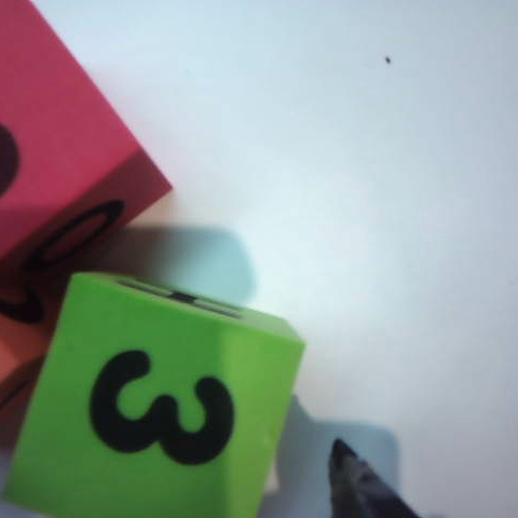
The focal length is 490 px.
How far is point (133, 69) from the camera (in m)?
0.153
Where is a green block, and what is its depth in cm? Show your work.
Location: (160, 404)
Endpoints: (38, 382), (276, 446)
Apparent span = sqrt((276 - 38)^2 + (446 - 382)^2) = 246 px
Real span ≈ 5.0 cm
Distance from the camera = focal length * real span / apparent span = 490 * 5.0 / 246 = 10.0 cm
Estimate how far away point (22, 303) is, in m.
0.125
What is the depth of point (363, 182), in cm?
14.4
